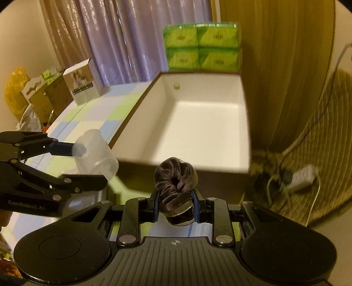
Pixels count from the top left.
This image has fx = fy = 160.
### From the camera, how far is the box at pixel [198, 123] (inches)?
18.3 inches.

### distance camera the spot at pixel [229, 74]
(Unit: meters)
0.424 meters.

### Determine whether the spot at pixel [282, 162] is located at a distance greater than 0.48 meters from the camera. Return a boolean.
True

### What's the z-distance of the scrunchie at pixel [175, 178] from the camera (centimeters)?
13.7 centimeters.

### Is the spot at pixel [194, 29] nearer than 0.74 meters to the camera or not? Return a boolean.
True

